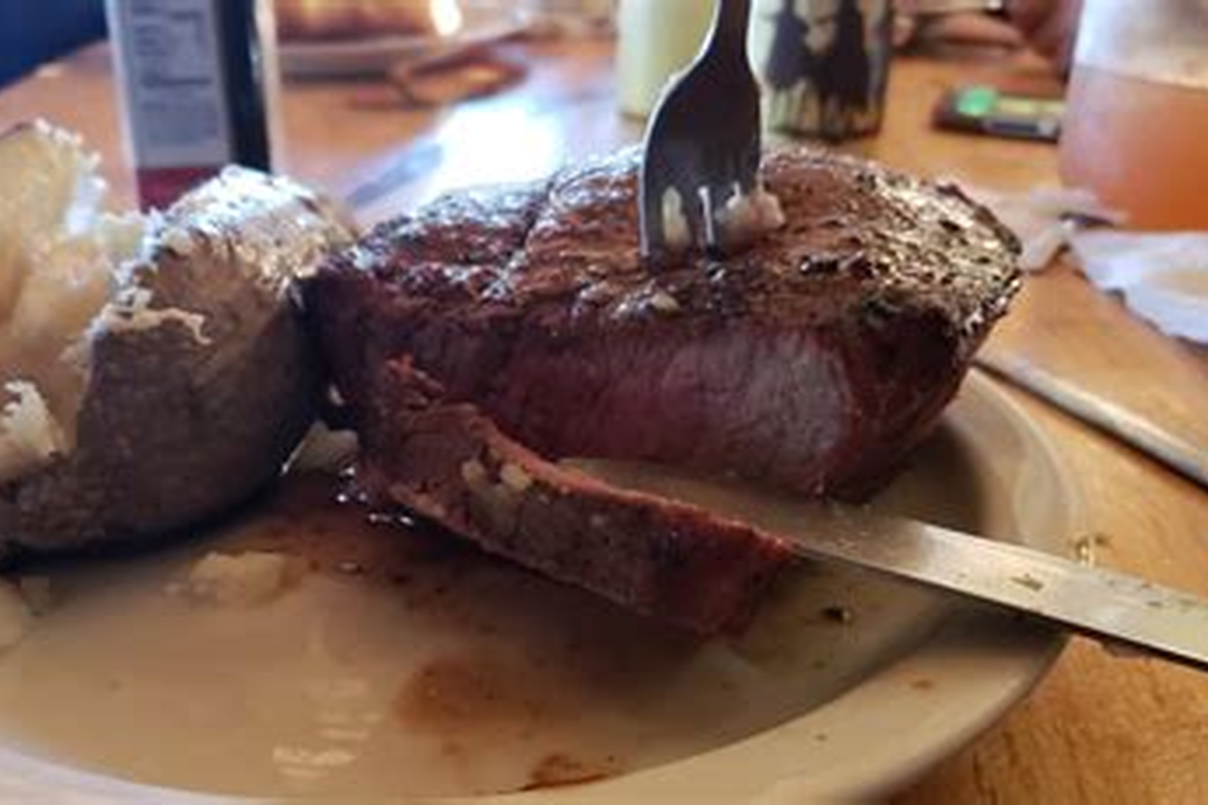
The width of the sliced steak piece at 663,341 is 82 millimetres.
